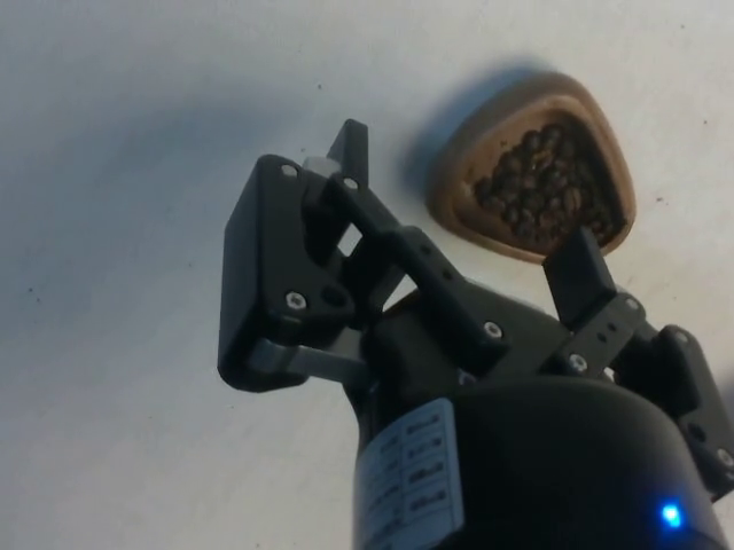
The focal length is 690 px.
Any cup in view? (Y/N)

Y

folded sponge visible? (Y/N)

N

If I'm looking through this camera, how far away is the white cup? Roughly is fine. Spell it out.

no white cup visible

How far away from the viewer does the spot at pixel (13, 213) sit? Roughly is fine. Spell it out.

twelve inches

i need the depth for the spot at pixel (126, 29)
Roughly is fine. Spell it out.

ten inches

